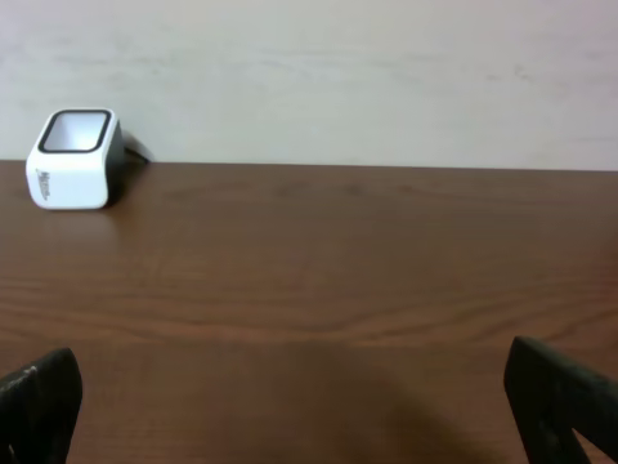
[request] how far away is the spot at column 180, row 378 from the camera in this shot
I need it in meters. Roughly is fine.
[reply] about 0.29m
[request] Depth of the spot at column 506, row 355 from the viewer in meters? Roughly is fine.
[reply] about 0.32m
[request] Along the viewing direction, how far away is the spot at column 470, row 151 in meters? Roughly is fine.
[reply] about 0.62m
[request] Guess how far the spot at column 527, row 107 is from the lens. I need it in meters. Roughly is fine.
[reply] about 0.59m
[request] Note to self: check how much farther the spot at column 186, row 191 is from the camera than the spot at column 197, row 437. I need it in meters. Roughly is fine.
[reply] about 0.28m
